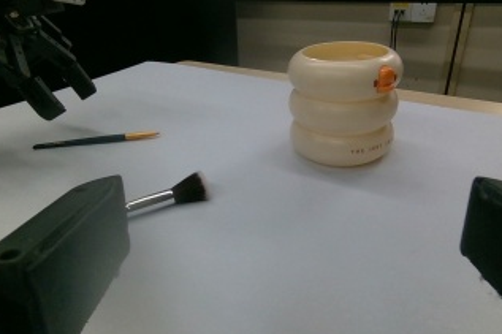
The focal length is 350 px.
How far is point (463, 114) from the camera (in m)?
0.411
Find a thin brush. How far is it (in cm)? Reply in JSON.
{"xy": [189, 190], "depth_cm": 29.1}
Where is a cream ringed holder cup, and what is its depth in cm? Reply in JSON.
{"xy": [346, 73], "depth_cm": 27.8}
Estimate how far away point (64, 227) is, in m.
0.064
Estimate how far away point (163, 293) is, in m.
0.215
